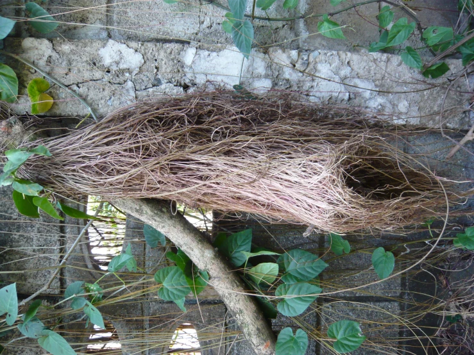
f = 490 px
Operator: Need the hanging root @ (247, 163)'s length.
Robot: 77.9 cm.
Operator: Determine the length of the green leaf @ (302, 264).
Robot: 9.6 cm.
